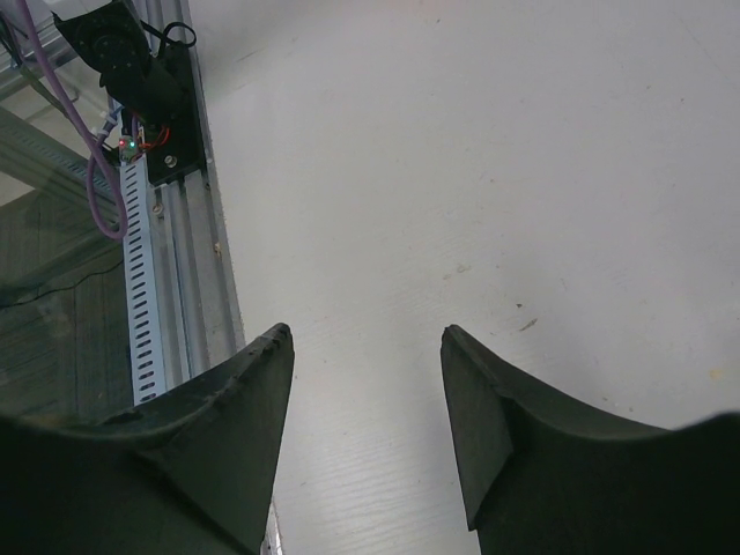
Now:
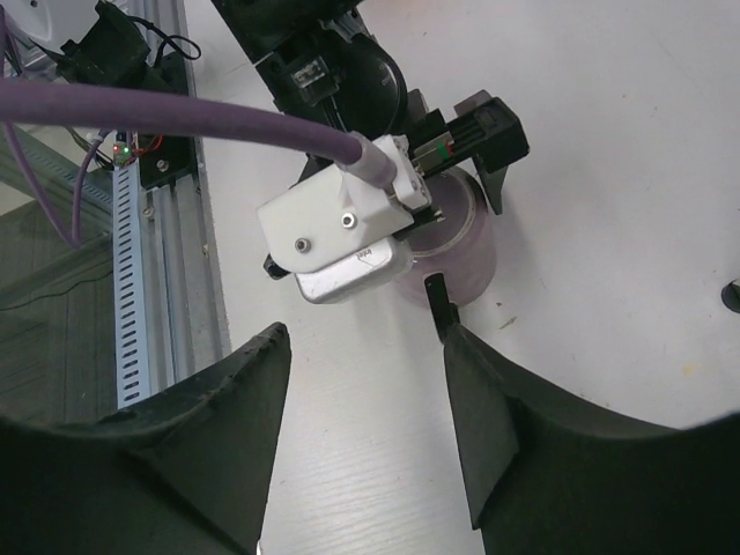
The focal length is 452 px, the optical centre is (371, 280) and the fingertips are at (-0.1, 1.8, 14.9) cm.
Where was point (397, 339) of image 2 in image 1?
[413, 341]
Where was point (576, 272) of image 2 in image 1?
[597, 273]
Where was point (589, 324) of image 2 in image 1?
[611, 326]
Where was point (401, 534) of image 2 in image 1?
[423, 537]
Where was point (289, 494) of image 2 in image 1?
[309, 496]
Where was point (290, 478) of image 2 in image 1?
[310, 480]
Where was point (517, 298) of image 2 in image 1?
[537, 300]
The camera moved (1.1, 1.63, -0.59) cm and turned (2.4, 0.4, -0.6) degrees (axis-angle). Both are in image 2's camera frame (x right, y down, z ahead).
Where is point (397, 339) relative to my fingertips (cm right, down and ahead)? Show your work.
Match in image 1: (413, 341)
Lens distortion: small
With the camera's turn undone = (413, 341) rotated by (-2.4, -0.4, 0.6) degrees = (409, 361)
Shift in y = 361 − 339 = 22 px
Pixels from centre = 361 − 280 = 81 px
Depth = (focal length × move down − pixels from centre × move ahead) ÷ shift = (452 × 1.63 − 81 × (-0.59)) ÷ 22 = (736.76 − (-47.79)) ÷ 22 = 784.55 ÷ 22 = 35.7 cm
Right of the camera = (x − centre x) × depth ÷ focal length = (397 − 371) × 35.7 ÷ 452 = 2.1 cm
Down from the camera = (y − centre y) × depth ÷ focal length = (339 − 280) × 35.7 ÷ 452 = 4.7 cm
Offset = (right, down, depth) − fingertips = (2.1, 4.7, 35.7) − (-0.1, 1.8, 14.9) = (2.2, 2.9, 20.8) cm
Between the fingers? no
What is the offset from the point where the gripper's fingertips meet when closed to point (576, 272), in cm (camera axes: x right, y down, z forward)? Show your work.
Match in image 1: (597, 273)
Lens distortion: small
With the camera's turn undone = (597, 273) rotated by (-2.4, -0.4, 0.6) degrees = (593, 294)
Shift in y = 294 − 272 = 22 px
Pixels from centre = 294 − 280 = 14 px
Depth = (focal length × move down − pixels from centre × move ahead) ÷ shift = (452 × 1.63 − 14 × (-0.59)) ÷ 22 = (736.76 − (-8.26)) ÷ 22 = 745.02 ÷ 22 = 33.9 cm
Right of the camera = (x − centre x) × depth ÷ focal length = (576 − 371) × 33.9 ÷ 452 = 15.4 cm
Down from the camera = (y − centre y) × depth ÷ focal length = (272 − 280) × 33.9 ÷ 452 = -0.6 cm
Offset = (right, down, depth) − fingertips = (15.4, -0.6, 33.9) − (-0.1, 1.8, 14.9) = (15.5, -2.4, 19.0) cm
Between the fingers? no
